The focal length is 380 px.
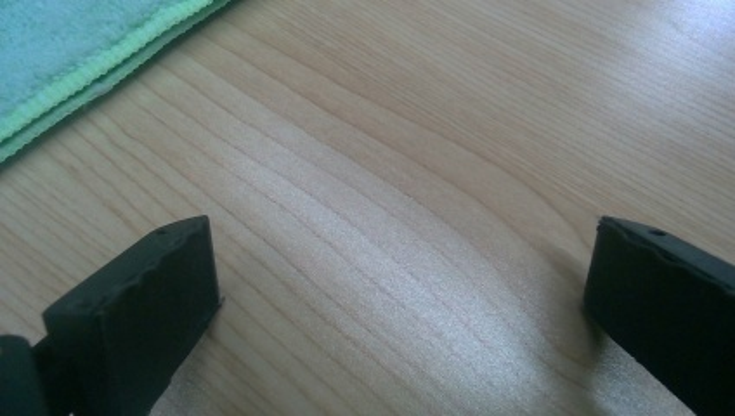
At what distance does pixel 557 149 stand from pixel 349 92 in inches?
2.73

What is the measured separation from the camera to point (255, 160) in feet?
0.377

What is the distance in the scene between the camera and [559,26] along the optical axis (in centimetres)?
14.2

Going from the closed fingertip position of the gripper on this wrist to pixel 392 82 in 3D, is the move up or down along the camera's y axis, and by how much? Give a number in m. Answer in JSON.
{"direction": "up", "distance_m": 0.050}

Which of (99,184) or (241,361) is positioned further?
(99,184)

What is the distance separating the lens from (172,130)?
0.120 metres

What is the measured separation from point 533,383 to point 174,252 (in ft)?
0.276

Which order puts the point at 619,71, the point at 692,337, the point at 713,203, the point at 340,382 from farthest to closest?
the point at 619,71 > the point at 713,203 > the point at 340,382 > the point at 692,337

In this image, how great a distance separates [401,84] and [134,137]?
0.088 meters

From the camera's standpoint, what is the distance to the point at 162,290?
2.56 inches

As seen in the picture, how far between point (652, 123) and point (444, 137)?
0.069 meters

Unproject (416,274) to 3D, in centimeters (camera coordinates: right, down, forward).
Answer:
(1.3, 1.8, 10.0)

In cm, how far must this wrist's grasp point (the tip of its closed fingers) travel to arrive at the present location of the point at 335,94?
5.1

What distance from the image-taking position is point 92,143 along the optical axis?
0.386 ft

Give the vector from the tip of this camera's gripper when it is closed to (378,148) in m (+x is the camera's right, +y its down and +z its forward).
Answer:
(-0.005, -0.025, 0.005)

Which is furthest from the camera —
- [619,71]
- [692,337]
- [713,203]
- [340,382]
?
[619,71]

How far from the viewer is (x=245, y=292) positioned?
98 millimetres

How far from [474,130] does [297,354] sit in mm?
84

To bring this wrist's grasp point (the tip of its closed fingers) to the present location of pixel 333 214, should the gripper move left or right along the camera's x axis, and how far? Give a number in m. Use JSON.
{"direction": "left", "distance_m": 0.018}

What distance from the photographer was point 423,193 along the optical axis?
111 mm

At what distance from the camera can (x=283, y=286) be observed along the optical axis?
9.8 centimetres

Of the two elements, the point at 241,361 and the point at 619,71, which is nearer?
the point at 241,361

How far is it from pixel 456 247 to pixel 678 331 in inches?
1.97

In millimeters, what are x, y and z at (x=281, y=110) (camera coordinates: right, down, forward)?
(-28, -32, 123)

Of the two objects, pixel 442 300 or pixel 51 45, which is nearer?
pixel 442 300

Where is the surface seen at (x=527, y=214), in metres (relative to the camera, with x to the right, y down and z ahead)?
(0.046, 0.002, 0.108)

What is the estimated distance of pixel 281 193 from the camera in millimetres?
110
